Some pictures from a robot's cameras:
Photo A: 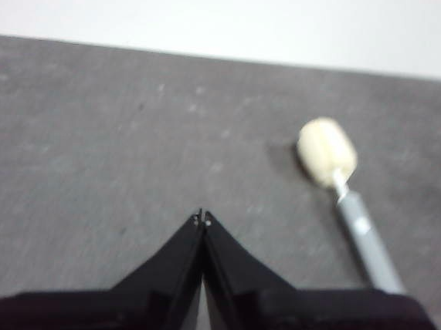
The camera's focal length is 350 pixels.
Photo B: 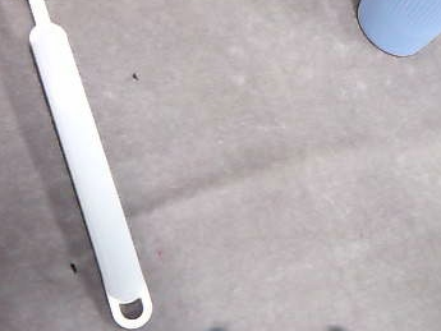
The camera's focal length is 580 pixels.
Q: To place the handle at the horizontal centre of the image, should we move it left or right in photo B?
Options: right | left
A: right
